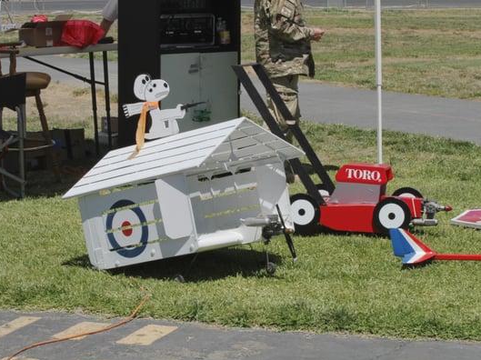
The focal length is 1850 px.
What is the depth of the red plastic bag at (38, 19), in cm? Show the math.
Endpoints: (31, 18), (48, 18)
Actual size ≈ 16.5 cm
Size in the image = 48 - 31 = 17 px
Depth = focal length * actual size / size in the image = 1850 * 16.5 / 17 = 1795.6 cm
